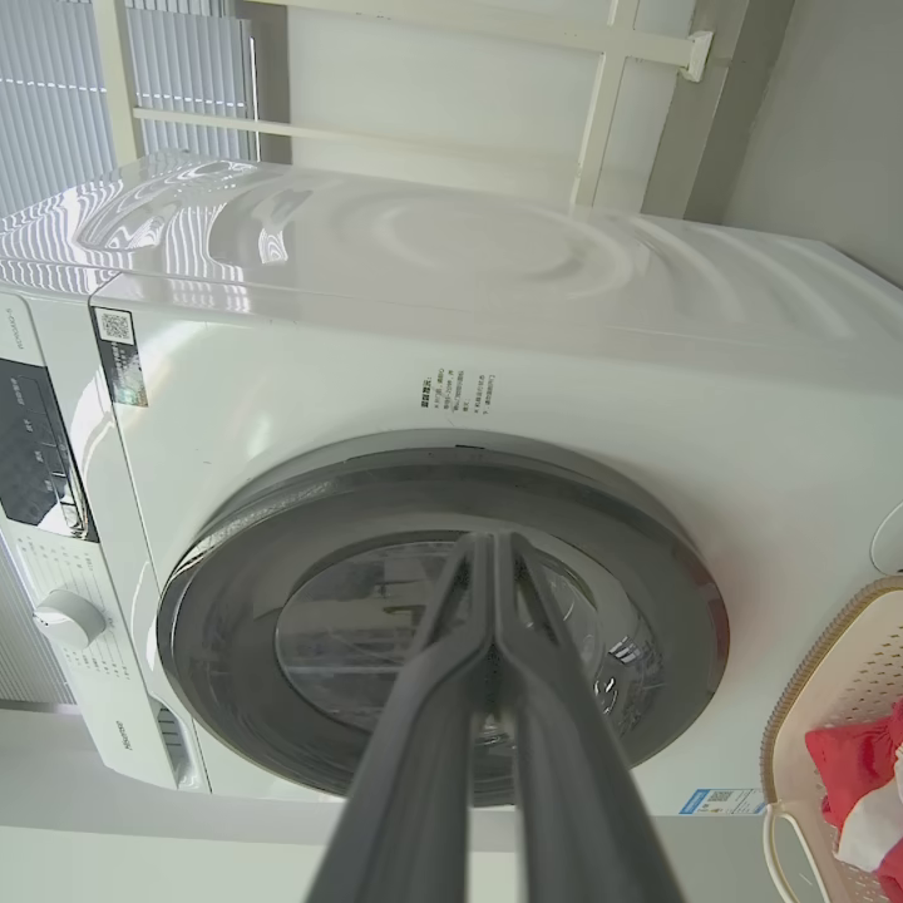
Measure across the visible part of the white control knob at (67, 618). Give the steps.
Physical size ≈ 5.3 cm
Edge pixels: (46, 598), (91, 642)
Apparent size = sqrt((91 - 46)^2 + (642 - 598)^2) = 63 px
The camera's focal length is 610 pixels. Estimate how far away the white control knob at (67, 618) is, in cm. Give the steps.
Depth = focal length * physical size / apparent size = 610 * 5.3 / 63 = 51.3 cm
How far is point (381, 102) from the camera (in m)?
1.08
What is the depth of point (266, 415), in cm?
39.9
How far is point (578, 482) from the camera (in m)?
0.38
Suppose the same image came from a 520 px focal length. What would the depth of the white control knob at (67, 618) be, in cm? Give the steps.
Depth = focal length * physical size / apparent size = 520 * 5.3 / 63 = 43.7 cm
